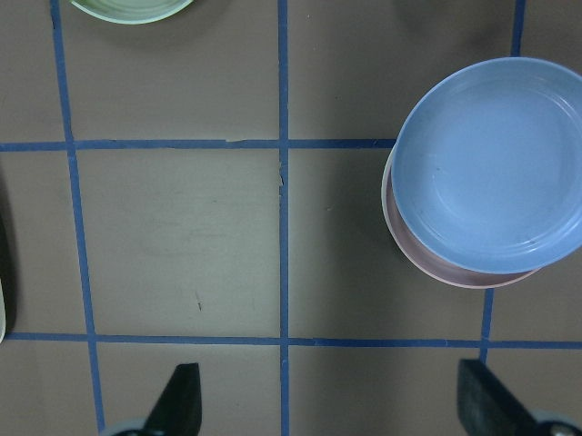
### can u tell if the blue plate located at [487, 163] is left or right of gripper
Right.

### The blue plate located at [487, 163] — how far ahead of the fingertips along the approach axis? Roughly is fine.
0.27 metres.

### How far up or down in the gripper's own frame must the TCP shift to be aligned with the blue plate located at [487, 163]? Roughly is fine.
Up: 0.09 metres.

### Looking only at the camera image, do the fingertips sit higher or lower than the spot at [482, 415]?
Higher.

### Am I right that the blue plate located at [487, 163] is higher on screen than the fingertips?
Yes.

